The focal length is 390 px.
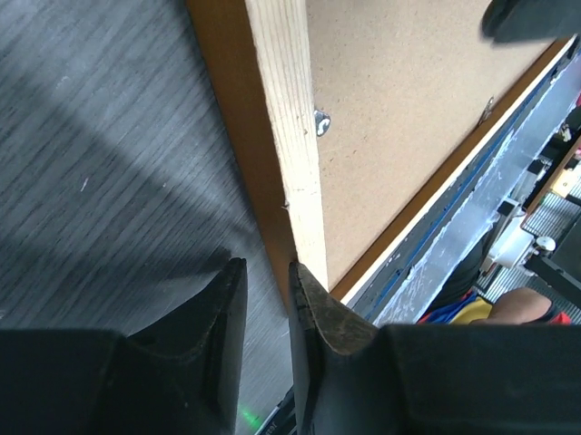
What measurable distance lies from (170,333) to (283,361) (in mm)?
216

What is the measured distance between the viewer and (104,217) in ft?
0.307

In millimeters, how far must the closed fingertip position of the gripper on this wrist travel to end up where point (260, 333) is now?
79

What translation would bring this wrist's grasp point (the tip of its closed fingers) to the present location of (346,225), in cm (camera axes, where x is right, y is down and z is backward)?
(3.8, -1.5, -5.1)

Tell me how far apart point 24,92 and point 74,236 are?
0.117 ft

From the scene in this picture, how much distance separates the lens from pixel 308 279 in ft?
0.397

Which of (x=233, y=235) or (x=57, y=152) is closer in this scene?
(x=57, y=152)

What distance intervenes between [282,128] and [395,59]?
8.5 cm

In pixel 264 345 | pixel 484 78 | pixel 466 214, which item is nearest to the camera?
pixel 264 345

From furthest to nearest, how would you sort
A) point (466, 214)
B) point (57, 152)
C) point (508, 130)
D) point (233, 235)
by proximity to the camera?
point (466, 214), point (508, 130), point (233, 235), point (57, 152)

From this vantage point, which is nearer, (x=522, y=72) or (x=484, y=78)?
(x=484, y=78)

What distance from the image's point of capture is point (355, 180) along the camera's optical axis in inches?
7.18

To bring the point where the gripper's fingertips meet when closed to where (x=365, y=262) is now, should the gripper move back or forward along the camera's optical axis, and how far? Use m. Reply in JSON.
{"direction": "forward", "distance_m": 0.091}

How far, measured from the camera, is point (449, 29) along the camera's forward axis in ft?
0.592

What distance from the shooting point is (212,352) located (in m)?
0.069

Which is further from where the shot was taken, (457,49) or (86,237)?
(457,49)

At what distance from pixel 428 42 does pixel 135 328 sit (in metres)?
0.163

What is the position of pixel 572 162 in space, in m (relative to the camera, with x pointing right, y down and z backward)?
(1.961, -0.383, -2.805)

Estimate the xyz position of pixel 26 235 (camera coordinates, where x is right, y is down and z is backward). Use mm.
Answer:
(-56, 4, -80)

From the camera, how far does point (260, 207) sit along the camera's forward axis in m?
0.134

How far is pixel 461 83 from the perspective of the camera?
22.7cm

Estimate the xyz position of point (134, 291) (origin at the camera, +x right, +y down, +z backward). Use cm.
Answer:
(-4.7, 2.2, -11.7)

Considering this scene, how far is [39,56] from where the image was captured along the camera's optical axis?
0.213 ft

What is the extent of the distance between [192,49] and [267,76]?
2.0cm

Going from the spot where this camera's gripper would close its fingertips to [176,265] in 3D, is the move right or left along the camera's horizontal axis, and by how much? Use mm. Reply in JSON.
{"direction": "left", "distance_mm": 27}

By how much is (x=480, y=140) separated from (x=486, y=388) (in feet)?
0.949

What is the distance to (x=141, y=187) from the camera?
97mm
